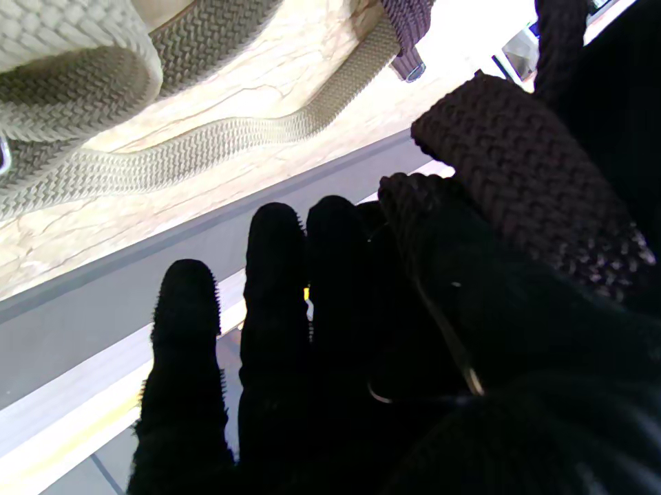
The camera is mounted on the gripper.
Q: Tell me the distance from the camera to the surface at 87,209. [millimetres]
A: 296
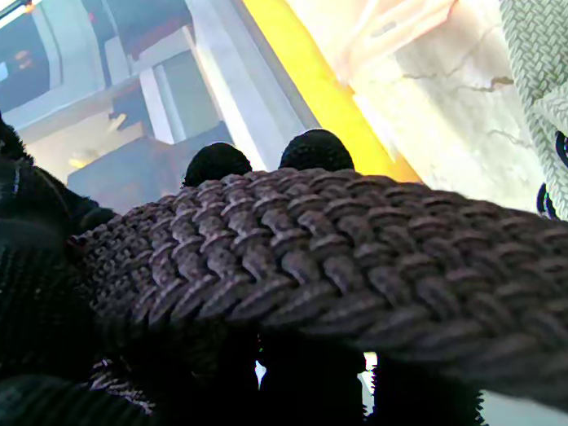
Q: Tell me the distance from the camera to the surface at 440,50. [millimetres]
A: 356
